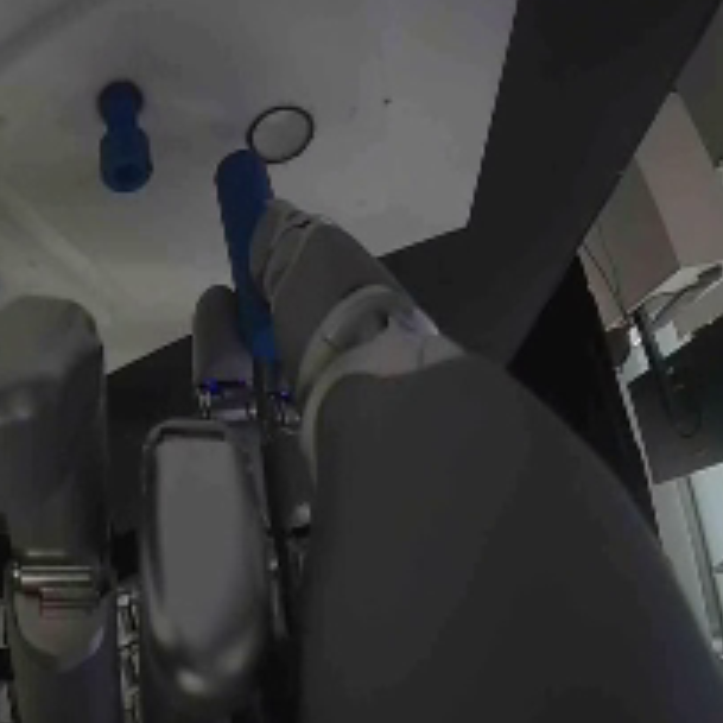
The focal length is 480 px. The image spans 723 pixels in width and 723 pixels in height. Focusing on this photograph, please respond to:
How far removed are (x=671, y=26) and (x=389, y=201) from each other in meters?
0.139

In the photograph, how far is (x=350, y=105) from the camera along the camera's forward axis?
0.154 metres

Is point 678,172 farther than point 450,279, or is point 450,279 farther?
point 678,172

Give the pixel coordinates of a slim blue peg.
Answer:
(251, 276)

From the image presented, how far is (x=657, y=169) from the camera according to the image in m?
1.258

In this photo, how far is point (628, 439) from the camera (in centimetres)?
120.4

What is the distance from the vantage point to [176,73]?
4.59 inches

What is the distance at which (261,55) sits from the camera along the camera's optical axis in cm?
12.4

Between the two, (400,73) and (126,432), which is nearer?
(400,73)

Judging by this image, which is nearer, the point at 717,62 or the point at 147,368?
the point at 147,368

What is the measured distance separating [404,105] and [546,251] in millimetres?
194

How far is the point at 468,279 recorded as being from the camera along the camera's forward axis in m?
0.319

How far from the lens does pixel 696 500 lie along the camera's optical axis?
2.629 m

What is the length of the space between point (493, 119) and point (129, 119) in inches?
5.47

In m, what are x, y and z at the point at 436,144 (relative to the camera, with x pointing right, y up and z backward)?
(0.030, 0.072, -0.191)

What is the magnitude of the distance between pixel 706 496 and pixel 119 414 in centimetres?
335.3

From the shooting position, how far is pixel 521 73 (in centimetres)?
16.9

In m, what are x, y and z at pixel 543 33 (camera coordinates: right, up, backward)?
(0.063, 0.097, -0.154)
